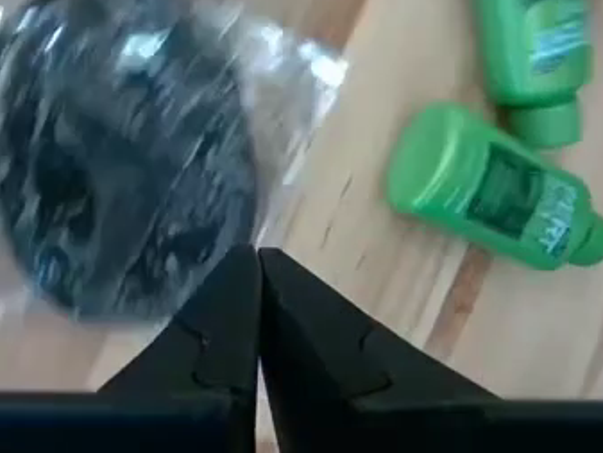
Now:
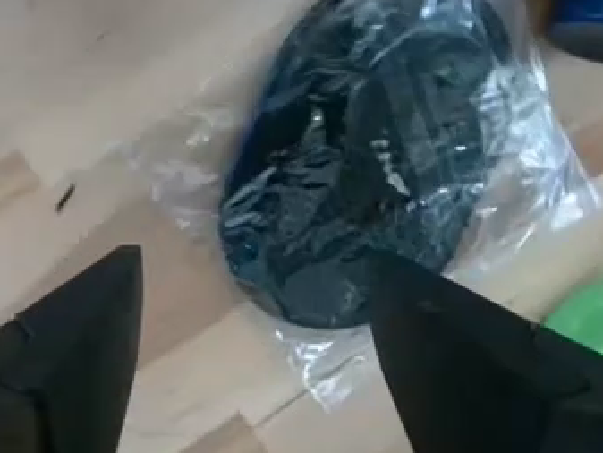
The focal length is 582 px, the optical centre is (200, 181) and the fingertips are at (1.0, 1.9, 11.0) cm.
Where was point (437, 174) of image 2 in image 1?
[186, 134]
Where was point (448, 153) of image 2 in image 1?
[183, 111]
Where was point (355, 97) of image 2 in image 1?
[64, 120]
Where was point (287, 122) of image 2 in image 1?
[22, 176]
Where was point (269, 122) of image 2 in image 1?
[7, 186]
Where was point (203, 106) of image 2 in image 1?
out of view
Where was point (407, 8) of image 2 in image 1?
[63, 19]
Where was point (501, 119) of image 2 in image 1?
[216, 54]
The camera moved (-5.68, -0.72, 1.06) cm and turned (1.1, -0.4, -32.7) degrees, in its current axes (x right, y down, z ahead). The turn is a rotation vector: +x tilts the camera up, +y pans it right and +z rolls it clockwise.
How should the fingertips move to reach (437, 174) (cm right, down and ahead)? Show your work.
Match in image 1: (186, 134)
Lens distortion: small
Corrected for the turn = (186, 134) rotated by (-1.1, 0.4, 32.7) degrees = (214, 146)
Shift in x = 214 - 437 = -223 px
Pixels from centre = 214 - 200 = 14 px
Depth = (focal length * move right - pixels from centre * move ahead) / shift = (582 * (-5.68) - 14 * 1.06) / (-223) = (-3305.76 - 14.84) / (-223) = -3320.6 / (-223) = 14.9 cm
Right of the camera = (x - centre x) * depth / focal length = (437 - 200) * 14.9 / 582 = 6.1 cm
Down from the camera = (y - centre y) * depth / focal length = (174 - 181) * 14.9 / 582 = -0.2 cm
Offset = (right, down, depth) - fingertips = (6.1, -0.2, 14.9) - (1.0, 1.9, 11.0) = (5.1, -2.1, 3.9) cm
Between the fingers? no
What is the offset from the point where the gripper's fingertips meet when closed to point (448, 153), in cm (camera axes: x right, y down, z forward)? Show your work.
Match in image 1: (183, 111)
Lens distortion: small
Corrected for the turn = (183, 111) rotated by (-1.1, 0.4, 32.7) degrees = (224, 125)
Shift in x = 224 - 448 = -224 px
Pixels from centre = 224 - 200 = 24 px
Depth = (focal length * move right - pixels from centre * move ahead) / shift = (582 * (-5.68) - 24 * 1.06) / (-224) = (-3305.76 - 25.44) / (-224) = -3331.2 / (-224) = 14.9 cm
Right of the camera = (x - centre x) * depth / focal length = (448 - 200) * 14.9 / 582 = 6.3 cm
Down from the camera = (y - centre y) * depth / focal length = (153 - 181) * 14.9 / 582 = -0.7 cm
Offset = (right, down, depth) - fingertips = (6.3, -0.7, 14.9) - (1.0, 1.9, 11.0) = (5.3, -2.6, 3.9) cm
Between the fingers? no
